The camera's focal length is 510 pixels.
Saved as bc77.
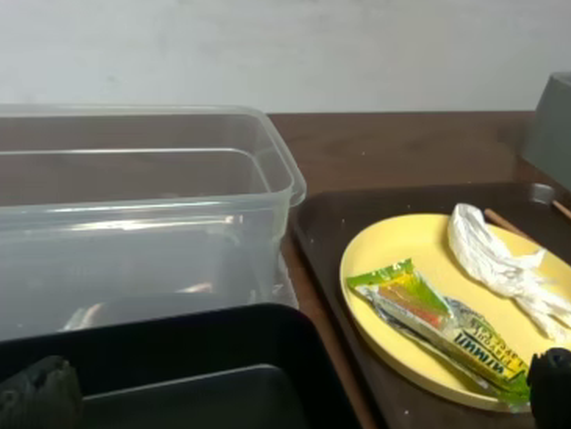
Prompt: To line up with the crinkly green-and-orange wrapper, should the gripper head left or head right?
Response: right

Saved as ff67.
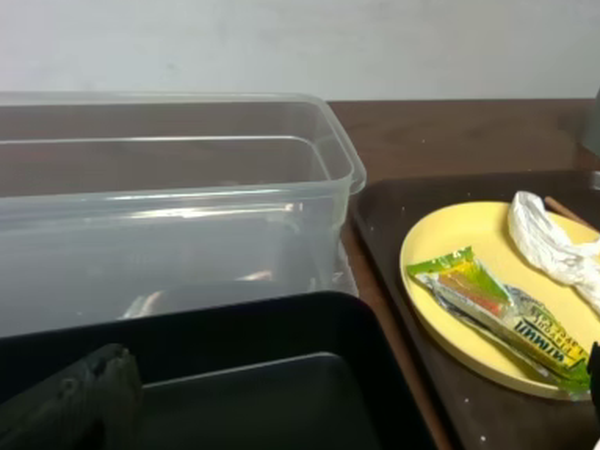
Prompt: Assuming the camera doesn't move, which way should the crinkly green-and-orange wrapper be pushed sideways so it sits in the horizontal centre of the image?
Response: left

